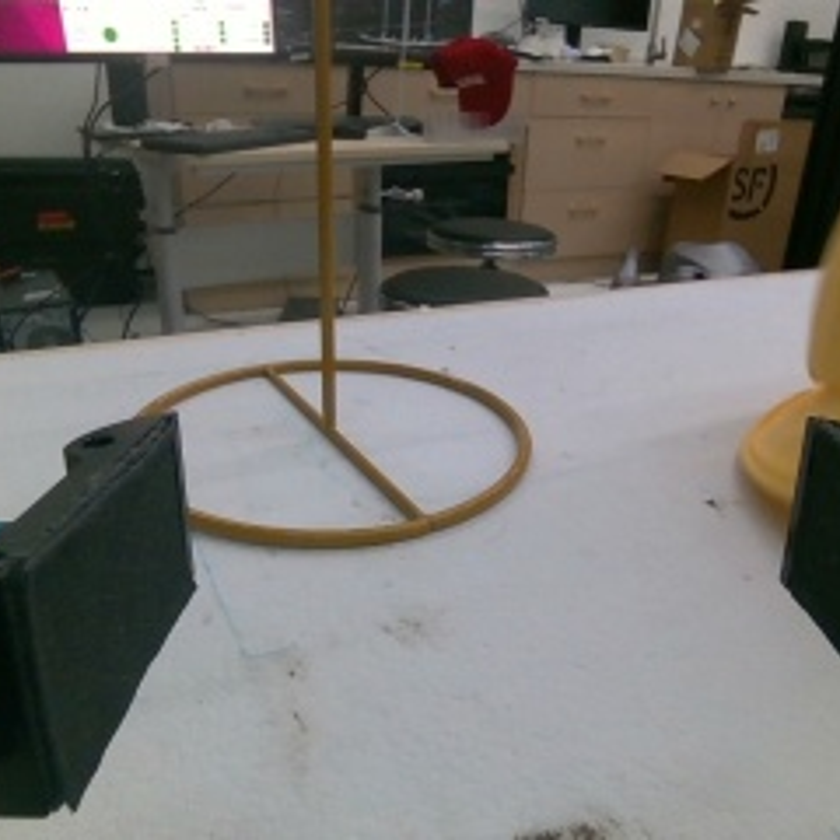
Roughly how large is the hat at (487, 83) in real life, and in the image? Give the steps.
Real size ≈ 18.8 cm
Endpoints: (449, 45), (508, 104)
Size in the image = √((508 − 449)² + (104 − 45)²) = 83 px
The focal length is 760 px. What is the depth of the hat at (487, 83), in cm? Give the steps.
Distance from the camera = focal length × real size ÷ size in the image = 760 × 18.8 ÷ 83 = 172.1 cm
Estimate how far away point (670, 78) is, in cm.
300.7
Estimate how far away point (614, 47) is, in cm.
313.7
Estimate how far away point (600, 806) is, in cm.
14.9
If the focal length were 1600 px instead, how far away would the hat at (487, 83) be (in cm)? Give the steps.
Distance from the camera = focal length × real size ÷ size in the image = 1600 × 18.8 ÷ 83 = 362.4 cm
